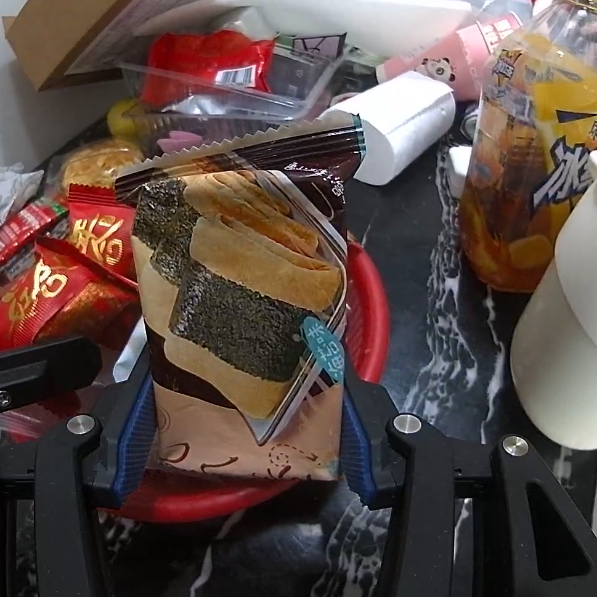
distance from the orange drink bottle at column 530, row 139 to the brown seaweed-roll snack bag at column 246, row 299?
a. 15.2 centimeters
b. 4.3 centimeters
c. 28.6 centimeters
d. 8.1 centimeters
a
Determine the physical width of the brown seaweed-roll snack bag at column 246, row 299.
a. 5.1 centimeters
b. 1.5 centimeters
c. 2.8 centimeters
a
How far away does the orange drink bottle at column 530, row 139 sit from the point where this was shot?
a. 13.3 centimeters
b. 22.0 centimeters
a
